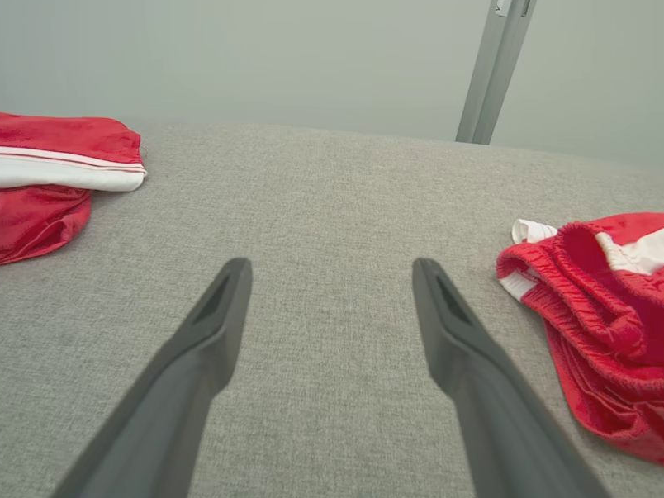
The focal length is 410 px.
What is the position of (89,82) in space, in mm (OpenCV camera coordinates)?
(-465, -321, 745)

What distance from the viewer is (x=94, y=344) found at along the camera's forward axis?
198 millimetres

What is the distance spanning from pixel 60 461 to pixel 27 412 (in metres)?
0.03

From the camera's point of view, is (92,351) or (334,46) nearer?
(92,351)

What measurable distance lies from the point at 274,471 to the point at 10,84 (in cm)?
95.2

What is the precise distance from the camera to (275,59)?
2.297 feet

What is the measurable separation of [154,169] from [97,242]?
0.10m

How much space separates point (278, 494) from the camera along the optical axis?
158mm

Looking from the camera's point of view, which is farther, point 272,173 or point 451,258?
point 272,173

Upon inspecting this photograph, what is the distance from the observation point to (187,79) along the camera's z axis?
28.72 inches

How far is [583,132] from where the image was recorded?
753 mm

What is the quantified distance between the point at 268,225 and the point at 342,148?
0.522ft

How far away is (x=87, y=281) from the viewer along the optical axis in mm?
230

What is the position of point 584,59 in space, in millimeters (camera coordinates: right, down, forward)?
(427, -321, 681)

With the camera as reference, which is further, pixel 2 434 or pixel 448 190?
pixel 448 190

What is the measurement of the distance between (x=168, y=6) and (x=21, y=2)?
0.885ft

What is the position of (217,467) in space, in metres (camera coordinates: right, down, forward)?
(-0.047, 0.090, 0.163)

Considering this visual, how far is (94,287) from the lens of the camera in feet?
0.74

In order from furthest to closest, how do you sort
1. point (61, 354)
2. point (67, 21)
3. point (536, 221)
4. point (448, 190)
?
point (67, 21), point (448, 190), point (536, 221), point (61, 354)

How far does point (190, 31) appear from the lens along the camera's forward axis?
2.235 ft

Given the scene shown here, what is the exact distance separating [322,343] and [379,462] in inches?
2.44

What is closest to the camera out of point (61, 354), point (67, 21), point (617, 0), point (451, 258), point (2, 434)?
point (2, 434)

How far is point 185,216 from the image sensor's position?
284mm
